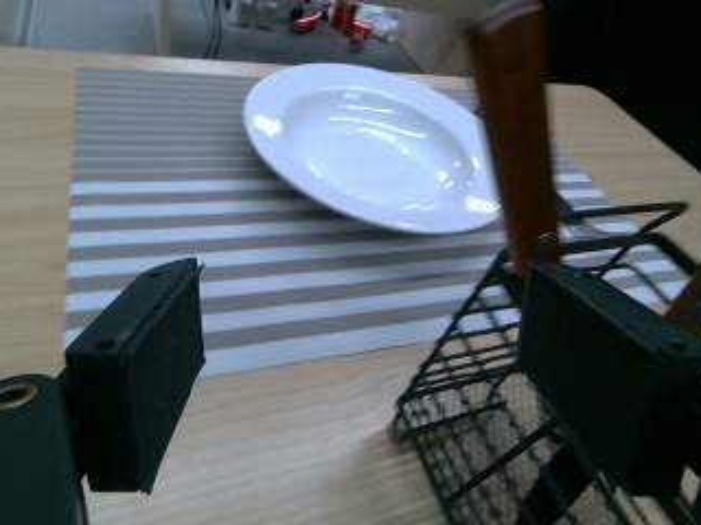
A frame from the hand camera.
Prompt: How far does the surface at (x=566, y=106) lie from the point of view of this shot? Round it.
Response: Looks like 59 cm.

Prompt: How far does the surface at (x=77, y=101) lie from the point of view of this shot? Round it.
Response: Around 35 cm.

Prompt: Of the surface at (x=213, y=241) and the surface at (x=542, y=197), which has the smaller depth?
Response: The surface at (x=542, y=197).

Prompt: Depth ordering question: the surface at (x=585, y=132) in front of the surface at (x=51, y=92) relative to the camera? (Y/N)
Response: N

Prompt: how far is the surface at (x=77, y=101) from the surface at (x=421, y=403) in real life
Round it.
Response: Close to 33 cm.

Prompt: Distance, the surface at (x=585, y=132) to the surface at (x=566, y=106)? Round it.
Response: It's about 5 cm.

